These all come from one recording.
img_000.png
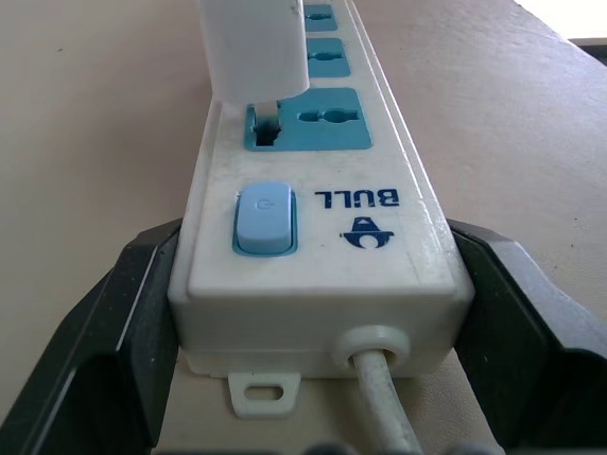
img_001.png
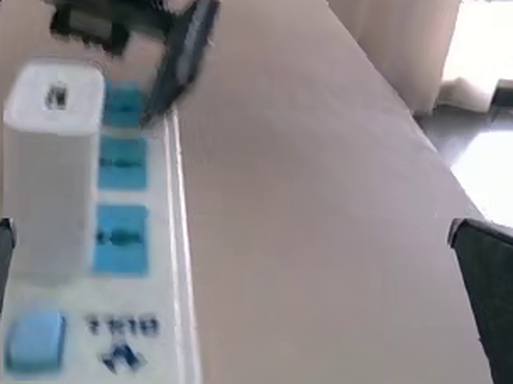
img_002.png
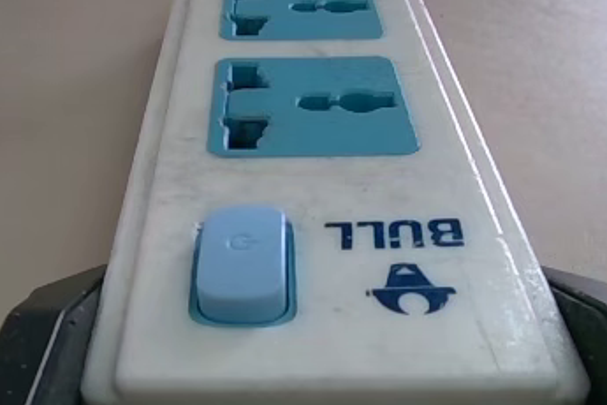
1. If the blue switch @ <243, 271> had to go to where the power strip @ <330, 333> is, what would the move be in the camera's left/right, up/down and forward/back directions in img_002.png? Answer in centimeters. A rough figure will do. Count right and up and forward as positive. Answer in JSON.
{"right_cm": 1, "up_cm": -1, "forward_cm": 0}
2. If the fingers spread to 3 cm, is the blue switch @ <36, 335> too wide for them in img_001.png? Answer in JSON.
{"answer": false}
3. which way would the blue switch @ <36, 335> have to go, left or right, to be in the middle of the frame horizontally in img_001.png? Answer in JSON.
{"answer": "right"}
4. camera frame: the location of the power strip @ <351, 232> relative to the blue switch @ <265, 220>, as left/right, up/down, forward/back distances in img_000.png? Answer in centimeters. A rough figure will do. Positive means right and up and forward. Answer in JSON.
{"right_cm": 2, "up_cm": 0, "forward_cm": 0}
